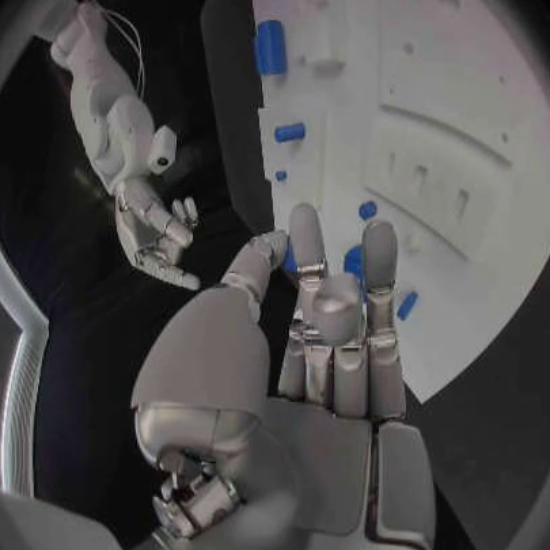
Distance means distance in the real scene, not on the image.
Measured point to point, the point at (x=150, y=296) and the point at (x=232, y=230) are 573 mm apart.
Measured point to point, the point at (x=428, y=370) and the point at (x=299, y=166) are 265 mm apart.
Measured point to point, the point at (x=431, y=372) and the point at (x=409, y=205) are 156 mm apart.
